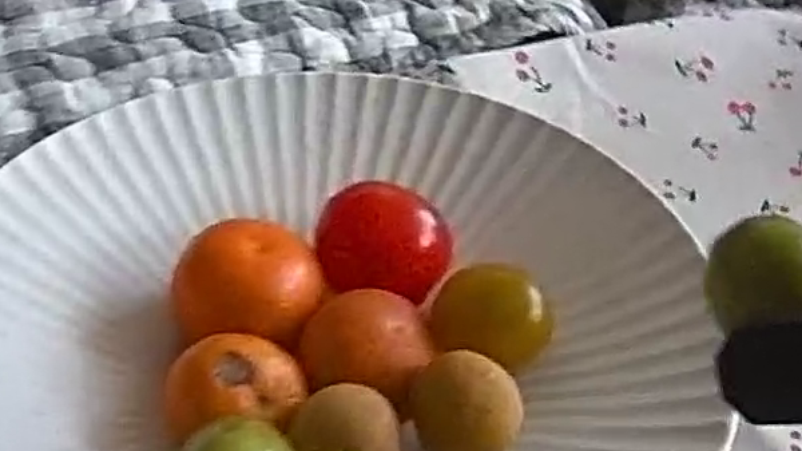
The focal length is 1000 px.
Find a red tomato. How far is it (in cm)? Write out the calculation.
Position in the image: (380, 234)
Edges: (316, 231), (451, 249)
Apparent span = √((451 - 316)² + (249 - 231)²) = 136 px
Real span ≈ 3.8 cm
Depth = focal length · real span / apparent span = 1000 · 3.8 / 136 = 27.9 cm
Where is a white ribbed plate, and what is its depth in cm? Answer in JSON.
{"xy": [31, 336], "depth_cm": 26.3}
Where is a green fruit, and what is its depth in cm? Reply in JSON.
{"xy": [766, 271], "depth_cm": 17.3}
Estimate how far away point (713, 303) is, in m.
0.18
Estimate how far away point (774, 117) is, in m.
0.37
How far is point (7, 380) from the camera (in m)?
0.25
